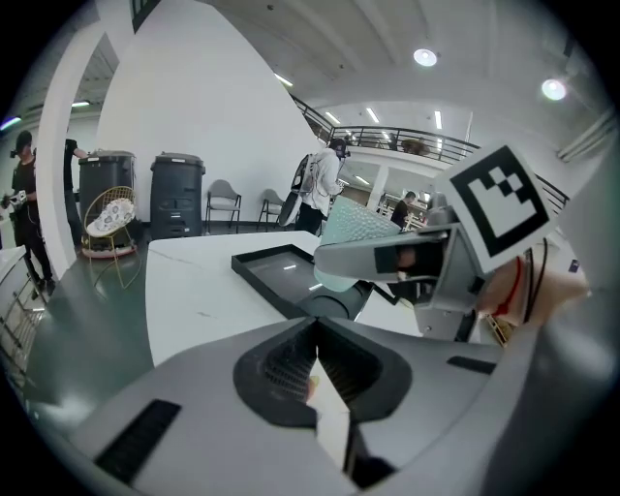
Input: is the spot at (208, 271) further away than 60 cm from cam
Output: nope
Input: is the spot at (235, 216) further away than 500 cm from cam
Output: nope
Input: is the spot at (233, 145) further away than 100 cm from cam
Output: yep
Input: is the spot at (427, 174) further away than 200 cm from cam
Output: yep
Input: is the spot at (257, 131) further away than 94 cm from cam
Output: yep
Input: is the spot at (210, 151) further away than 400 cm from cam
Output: nope
